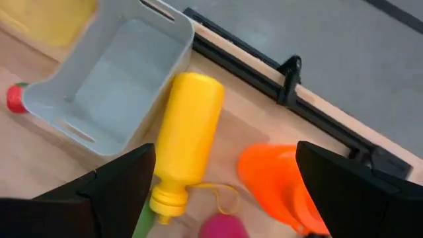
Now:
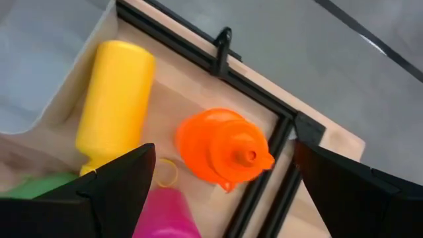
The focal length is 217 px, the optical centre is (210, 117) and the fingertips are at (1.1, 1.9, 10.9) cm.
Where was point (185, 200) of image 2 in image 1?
[245, 230]
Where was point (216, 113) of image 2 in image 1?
[292, 151]
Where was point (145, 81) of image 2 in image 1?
[214, 111]
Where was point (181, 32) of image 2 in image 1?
[249, 61]
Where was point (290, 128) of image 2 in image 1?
[366, 163]
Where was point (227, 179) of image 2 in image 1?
[305, 226]
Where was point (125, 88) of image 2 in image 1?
[197, 118]
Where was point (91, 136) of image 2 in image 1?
[165, 162]
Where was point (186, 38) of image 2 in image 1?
[253, 67]
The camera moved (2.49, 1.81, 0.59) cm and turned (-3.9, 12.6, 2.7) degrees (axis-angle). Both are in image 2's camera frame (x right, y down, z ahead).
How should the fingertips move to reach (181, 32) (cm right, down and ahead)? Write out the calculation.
Same point in image 1: (249, 61)
Lens distortion: small
With the camera's turn undone = (249, 61) rotated by (3.9, -12.6, -2.7) degrees = (198, 45)
Parallax in x = 198 − 181 = 17 px
Pixels from centre = 198 − 210 = -12 px
Depth = (focal length × move right − pixels from centre × move ahead) ÷ parallax = (217 × 2.49 − (-12) × 0.59) ÷ 17 = (540.33 − (-7.08)) ÷ 17 = 547.41 ÷ 17 = 32.2 cm
Right of the camera ≈ -4.4 cm
Down from the camera ≈ -12.8 cm
Offset = (right, down, depth) − fingertips = (-4.4, -12.8, 32.2) − (1.1, 1.9, 10.9) = (-5.5, -14.7, 21.3) cm
Between the fingers? no
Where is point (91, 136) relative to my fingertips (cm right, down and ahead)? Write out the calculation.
Same point in image 1: (165, 162)
Lens distortion: small
With the camera's turn undone = (165, 162) rotated by (3.9, -12.6, -2.7) degrees = (115, 153)
Parallax in x = 115 − 91 = 24 px
Pixels from centre = 115 − 210 = -95 px
Depth = (focal length × move right − pixels from centre × move ahead) ÷ parallax = (217 × 2.49 − (-95) × 0.59) ÷ 24 = (540.33 − (-56.05)) ÷ 24 = 596.38 ÷ 24 = 24.8 cm
Right of the camera ≈ -13.8 cm
Down from the camera ≈ 2.2 cm
Offset = (right, down, depth) − fingertips = (-13.8, 2.2, 24.8) − (1.1, 1.9, 10.9) = (-14.9, 0.3, 13.9) cm
Between the fingers? no
